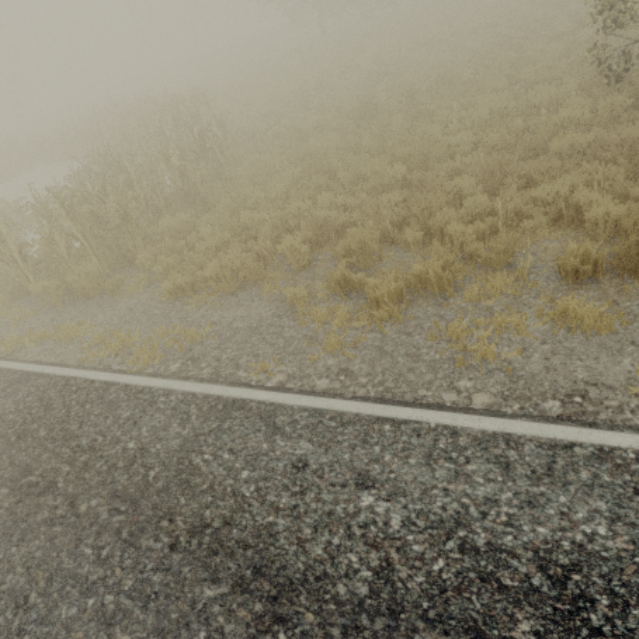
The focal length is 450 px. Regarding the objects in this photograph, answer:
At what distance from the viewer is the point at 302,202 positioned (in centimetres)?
924

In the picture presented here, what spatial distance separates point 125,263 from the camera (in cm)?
1009

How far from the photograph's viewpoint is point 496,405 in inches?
173

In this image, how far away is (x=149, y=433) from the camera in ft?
16.4

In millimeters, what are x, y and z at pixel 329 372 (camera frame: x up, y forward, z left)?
(-658, 5393, -103)

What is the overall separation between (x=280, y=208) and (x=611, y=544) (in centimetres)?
874

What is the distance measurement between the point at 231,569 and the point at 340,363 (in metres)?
2.71

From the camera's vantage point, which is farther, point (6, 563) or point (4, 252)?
point (4, 252)

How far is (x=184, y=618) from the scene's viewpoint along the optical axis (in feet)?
10.4

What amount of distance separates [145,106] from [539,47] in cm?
1909

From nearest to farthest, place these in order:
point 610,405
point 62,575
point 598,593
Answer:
point 598,593, point 62,575, point 610,405

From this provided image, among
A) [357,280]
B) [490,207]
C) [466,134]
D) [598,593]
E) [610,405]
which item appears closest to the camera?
[598,593]

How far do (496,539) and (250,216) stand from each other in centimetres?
754

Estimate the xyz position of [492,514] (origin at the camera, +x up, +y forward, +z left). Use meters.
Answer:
(-1.47, 3.34, -1.28)

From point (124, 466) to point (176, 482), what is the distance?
30.1 inches

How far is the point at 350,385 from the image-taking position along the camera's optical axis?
5.08 meters

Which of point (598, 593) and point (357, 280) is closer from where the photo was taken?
point (598, 593)

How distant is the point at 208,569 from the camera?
3441 millimetres

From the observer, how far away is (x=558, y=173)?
298 inches

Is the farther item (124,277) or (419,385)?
(124,277)

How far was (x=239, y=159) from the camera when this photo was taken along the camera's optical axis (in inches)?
573

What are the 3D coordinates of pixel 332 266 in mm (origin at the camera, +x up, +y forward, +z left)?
(856, 7530, -184)
